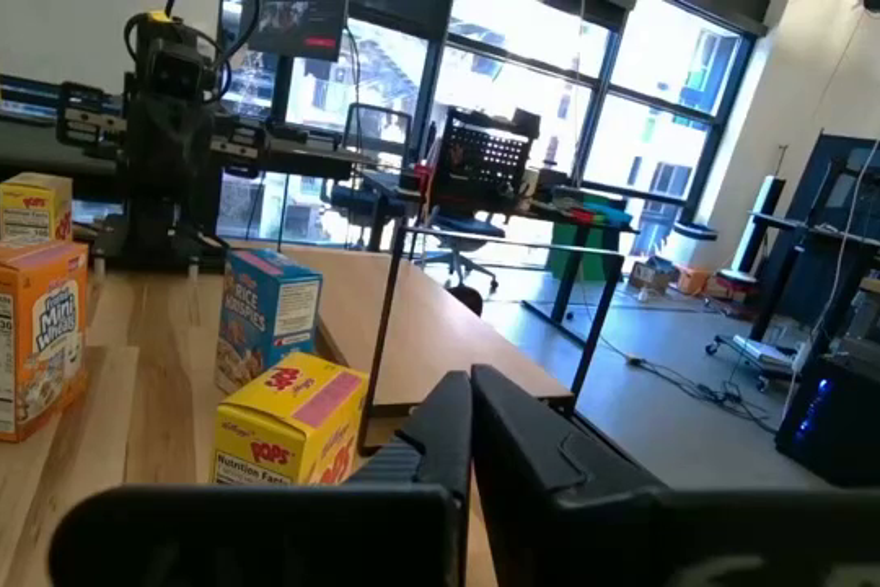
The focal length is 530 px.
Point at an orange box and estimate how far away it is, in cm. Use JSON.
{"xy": [17, 278], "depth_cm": 30.7}
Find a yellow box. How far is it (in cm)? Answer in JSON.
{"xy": [289, 418], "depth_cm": 22.1}
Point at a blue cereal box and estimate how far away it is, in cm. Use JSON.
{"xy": [271, 295], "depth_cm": 39.4}
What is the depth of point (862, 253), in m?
2.691
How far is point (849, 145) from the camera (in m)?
3.536
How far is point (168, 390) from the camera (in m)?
0.437
